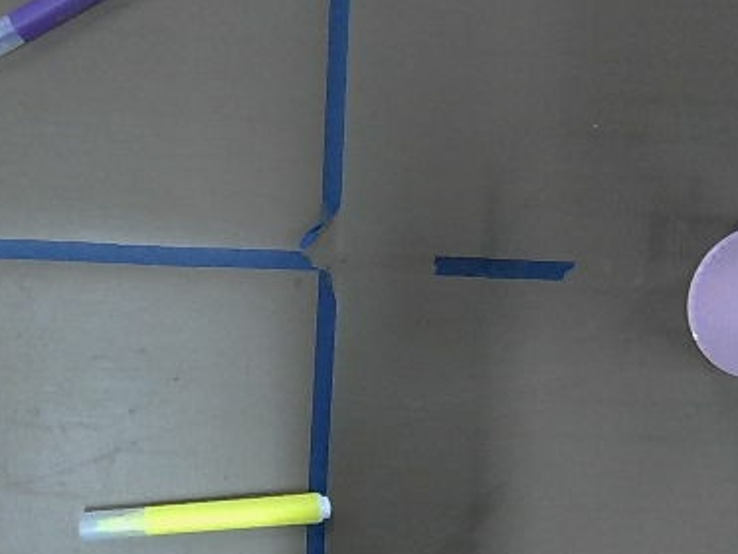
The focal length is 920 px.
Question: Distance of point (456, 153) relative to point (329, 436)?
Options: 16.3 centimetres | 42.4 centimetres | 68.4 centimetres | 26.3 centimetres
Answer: 16.3 centimetres

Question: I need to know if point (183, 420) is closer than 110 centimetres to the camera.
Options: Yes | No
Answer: Yes

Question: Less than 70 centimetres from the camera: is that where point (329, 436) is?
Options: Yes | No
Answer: Yes

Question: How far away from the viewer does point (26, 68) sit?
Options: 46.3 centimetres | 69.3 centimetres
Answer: 46.3 centimetres

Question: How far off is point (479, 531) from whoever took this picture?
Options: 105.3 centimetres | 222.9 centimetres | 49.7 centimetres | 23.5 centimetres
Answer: 49.7 centimetres

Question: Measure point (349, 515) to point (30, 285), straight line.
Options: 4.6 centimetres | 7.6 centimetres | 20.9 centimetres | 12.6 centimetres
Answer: 20.9 centimetres

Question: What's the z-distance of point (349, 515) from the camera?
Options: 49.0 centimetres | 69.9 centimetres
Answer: 49.0 centimetres

